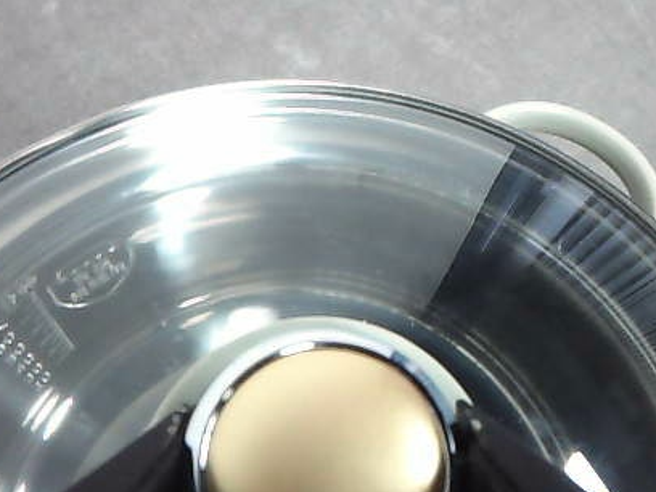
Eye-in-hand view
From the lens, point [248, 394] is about 11.0 centimeters away.
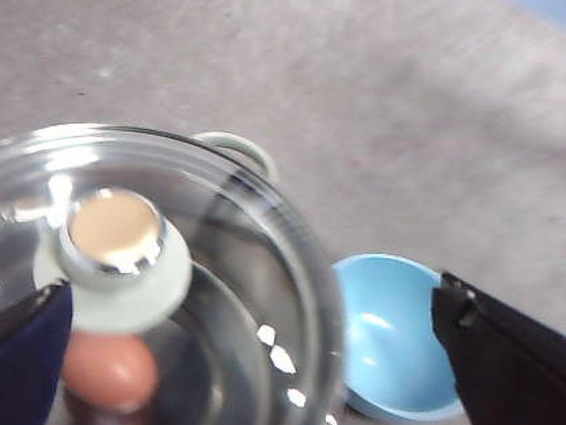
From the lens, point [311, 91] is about 65.9 centimeters away.
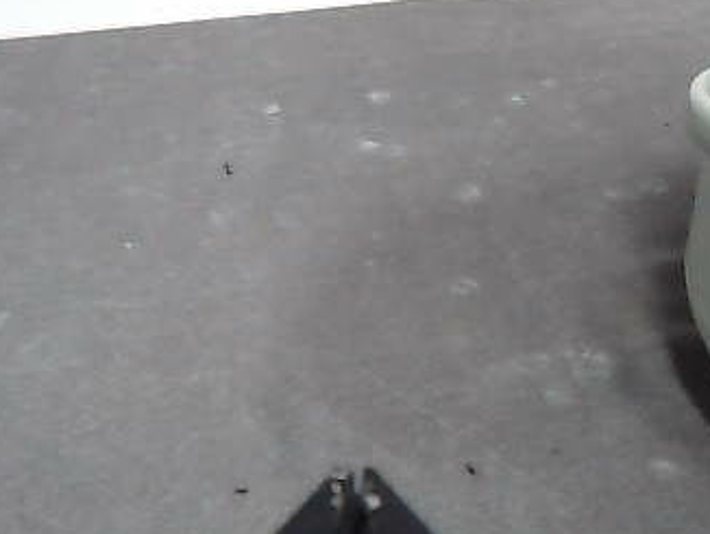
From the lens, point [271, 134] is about 55.1 centimeters away.
